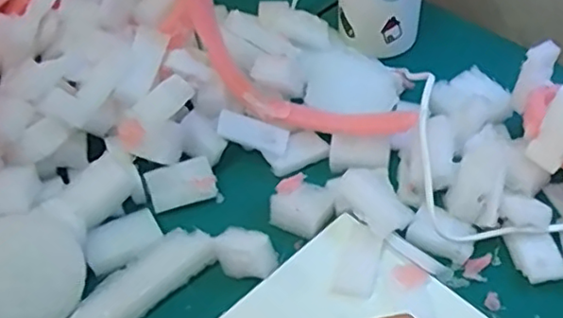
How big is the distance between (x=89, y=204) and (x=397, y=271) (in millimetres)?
223

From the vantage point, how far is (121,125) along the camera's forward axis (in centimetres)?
50.7

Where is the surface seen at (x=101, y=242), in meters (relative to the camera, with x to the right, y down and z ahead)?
(-0.128, 0.061, 0.466)

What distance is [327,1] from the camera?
657 mm

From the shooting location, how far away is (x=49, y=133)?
47.5 cm

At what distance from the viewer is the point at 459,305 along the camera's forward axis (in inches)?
16.32

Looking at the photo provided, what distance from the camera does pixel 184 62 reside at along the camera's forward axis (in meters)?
0.509

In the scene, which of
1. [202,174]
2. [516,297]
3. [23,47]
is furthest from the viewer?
[23,47]

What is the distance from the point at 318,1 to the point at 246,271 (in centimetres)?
33.2

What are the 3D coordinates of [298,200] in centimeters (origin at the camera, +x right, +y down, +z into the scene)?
(1.3, 3.1, 46.8)

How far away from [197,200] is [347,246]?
12.2 centimetres

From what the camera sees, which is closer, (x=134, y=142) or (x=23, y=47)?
(x=134, y=142)

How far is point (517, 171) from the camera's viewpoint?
0.451 meters

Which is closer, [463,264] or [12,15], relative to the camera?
[463,264]

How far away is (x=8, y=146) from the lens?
1.558 feet

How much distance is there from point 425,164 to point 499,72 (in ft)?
0.721

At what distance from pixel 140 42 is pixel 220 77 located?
67mm

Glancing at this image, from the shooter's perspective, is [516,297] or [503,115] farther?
[503,115]

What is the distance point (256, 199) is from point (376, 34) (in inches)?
7.54

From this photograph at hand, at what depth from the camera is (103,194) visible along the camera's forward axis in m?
0.472

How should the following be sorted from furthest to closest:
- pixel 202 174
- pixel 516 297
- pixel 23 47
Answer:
pixel 23 47 → pixel 202 174 → pixel 516 297

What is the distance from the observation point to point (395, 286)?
423mm

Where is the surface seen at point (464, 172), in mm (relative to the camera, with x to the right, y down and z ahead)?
(136, 10, 458)
